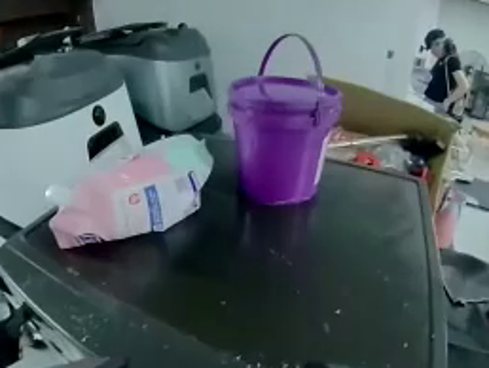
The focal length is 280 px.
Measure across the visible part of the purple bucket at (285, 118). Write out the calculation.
Physical size ≈ 14.3 cm
Edge pixels: (234, 119), (338, 119)
Size in the image = 338 - 234 = 104 px
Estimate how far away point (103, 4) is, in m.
1.420
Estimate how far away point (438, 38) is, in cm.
180.1
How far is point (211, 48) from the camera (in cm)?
136.5
